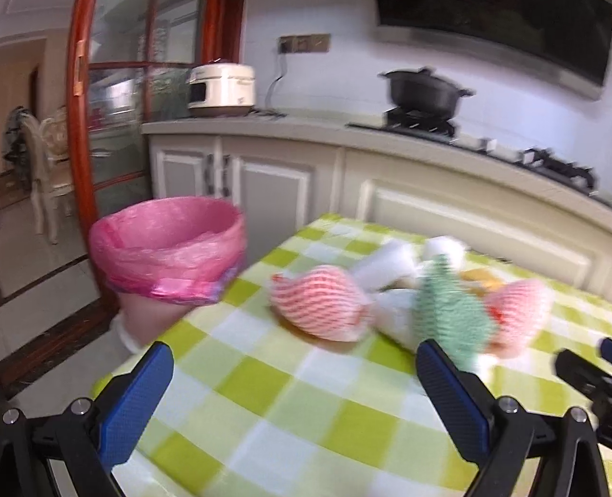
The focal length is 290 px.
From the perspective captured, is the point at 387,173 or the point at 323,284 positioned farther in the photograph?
the point at 387,173

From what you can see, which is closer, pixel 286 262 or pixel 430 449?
pixel 430 449

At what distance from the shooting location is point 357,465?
0.18 metres

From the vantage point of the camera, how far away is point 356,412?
23.3cm

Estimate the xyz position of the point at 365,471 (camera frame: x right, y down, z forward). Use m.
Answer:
(0.050, 0.176, 0.180)

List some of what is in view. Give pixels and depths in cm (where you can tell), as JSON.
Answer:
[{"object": "foam net", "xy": [319, 303]}, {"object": "table", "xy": [296, 414], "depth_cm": 22.9}, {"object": "pink bag", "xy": [167, 253], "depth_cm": 31.3}]

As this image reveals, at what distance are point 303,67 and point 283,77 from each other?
11.1cm

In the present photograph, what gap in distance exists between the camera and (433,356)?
0.10 metres

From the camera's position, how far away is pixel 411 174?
1.933 ft

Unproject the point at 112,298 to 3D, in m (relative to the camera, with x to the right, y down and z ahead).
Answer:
(-0.865, 0.217, 1.099)

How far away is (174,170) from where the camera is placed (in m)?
0.93

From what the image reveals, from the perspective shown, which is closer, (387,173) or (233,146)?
(387,173)

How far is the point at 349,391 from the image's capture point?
0.25 metres

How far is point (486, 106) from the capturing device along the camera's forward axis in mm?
858

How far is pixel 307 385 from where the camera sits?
259 mm

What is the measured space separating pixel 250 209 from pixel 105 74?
826 mm

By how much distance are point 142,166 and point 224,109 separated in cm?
46.3

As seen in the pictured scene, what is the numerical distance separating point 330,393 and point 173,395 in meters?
0.15
